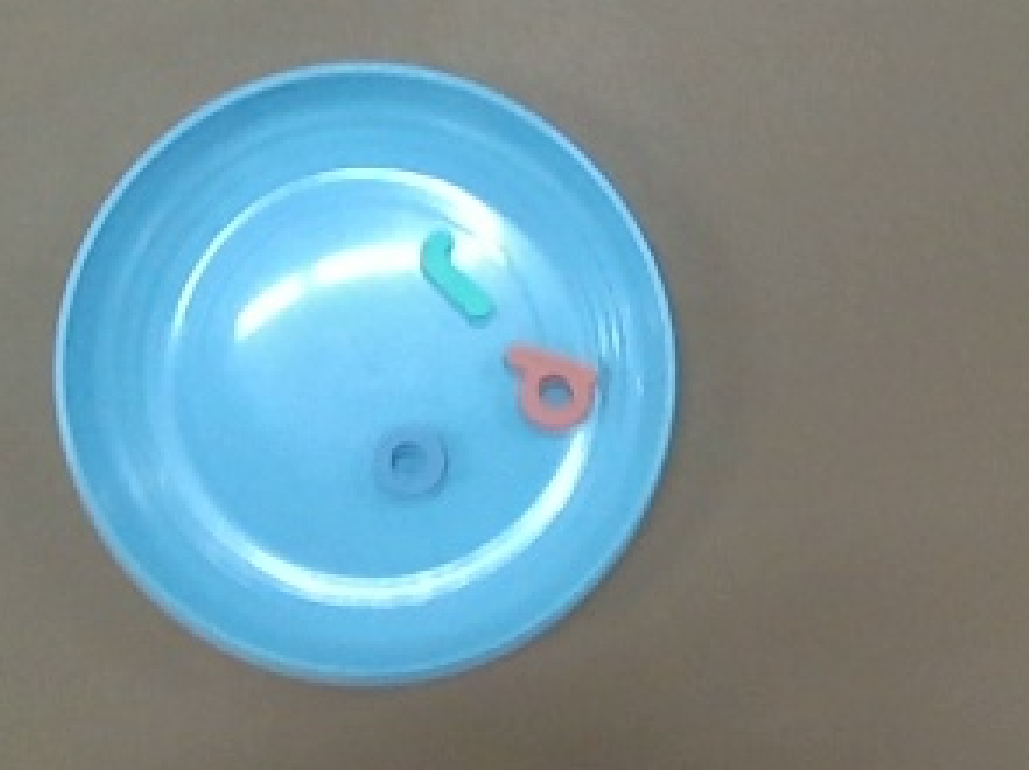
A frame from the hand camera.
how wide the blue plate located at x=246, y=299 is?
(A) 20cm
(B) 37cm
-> (A) 20cm
